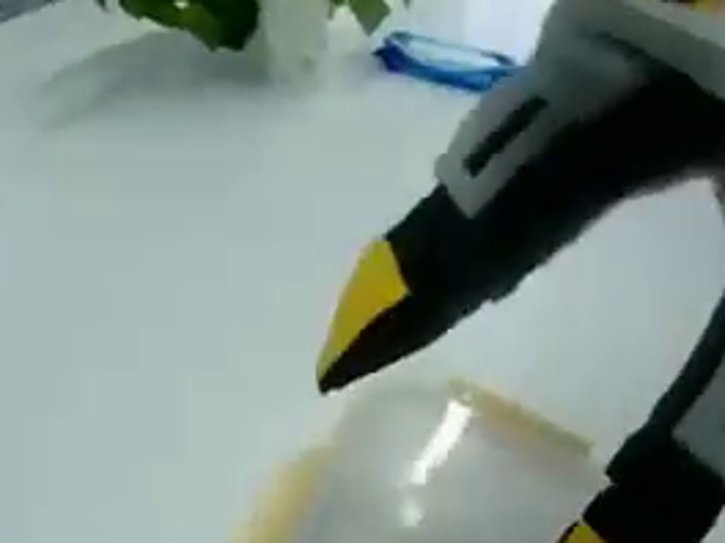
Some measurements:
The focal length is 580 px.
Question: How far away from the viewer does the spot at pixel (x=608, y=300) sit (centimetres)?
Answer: That's 40.2 cm.

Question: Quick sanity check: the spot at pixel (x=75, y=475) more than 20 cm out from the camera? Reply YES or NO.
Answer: YES

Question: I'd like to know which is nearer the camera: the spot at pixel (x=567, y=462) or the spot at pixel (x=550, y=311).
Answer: Should be the spot at pixel (x=567, y=462).

